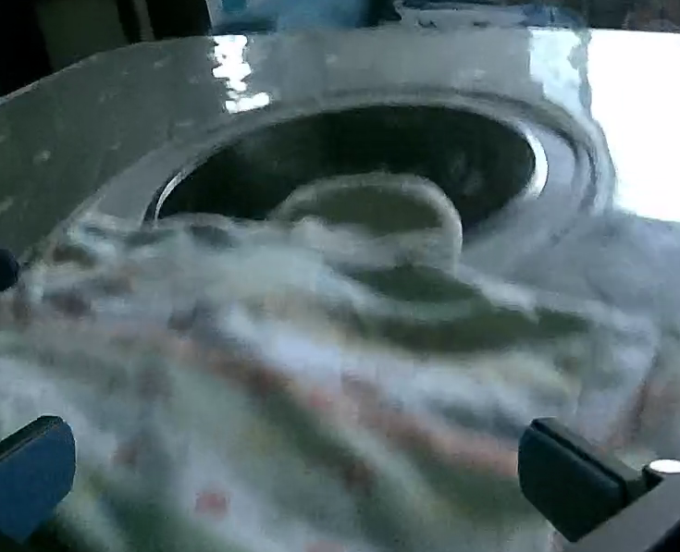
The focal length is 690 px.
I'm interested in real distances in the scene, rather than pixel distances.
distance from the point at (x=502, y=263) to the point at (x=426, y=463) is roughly 13 cm
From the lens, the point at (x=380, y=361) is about 23 cm away.
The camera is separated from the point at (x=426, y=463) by 19 cm.
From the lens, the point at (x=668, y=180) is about 33 cm away.
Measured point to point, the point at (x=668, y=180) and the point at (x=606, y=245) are 8 cm apart.
